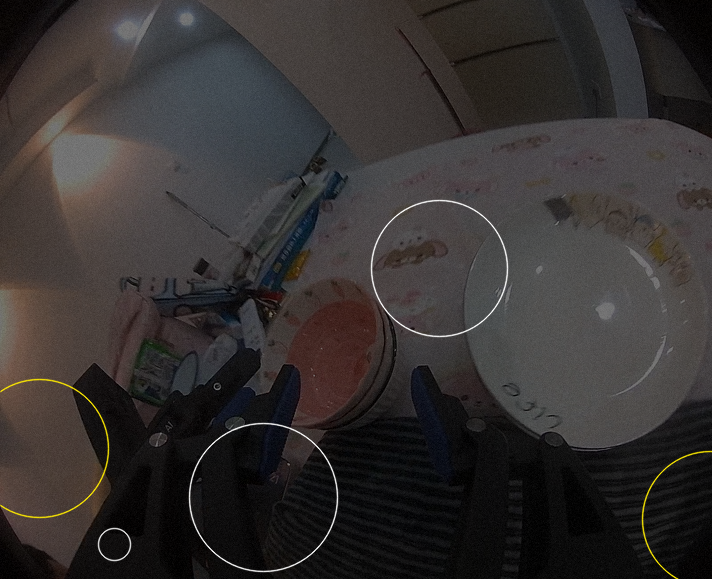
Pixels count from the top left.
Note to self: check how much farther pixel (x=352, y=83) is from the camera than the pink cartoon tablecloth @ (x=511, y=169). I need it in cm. Approximately 92.6 centimeters
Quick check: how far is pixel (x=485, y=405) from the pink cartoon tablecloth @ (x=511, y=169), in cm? Approximately 29.5 centimeters
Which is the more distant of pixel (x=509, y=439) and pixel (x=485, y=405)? Pixel (x=485, y=405)
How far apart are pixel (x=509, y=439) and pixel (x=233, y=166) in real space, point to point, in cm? Approximately 281.6 centimeters
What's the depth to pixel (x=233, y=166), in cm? Approximately 221.4 centimeters
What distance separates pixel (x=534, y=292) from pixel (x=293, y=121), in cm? Approximately 359.4 centimeters
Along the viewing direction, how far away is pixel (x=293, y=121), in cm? Approximately 283.9 centimeters
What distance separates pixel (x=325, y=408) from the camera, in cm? Approximately 22.1 centimeters
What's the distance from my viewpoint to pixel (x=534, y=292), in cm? Approximately 19.8 centimeters
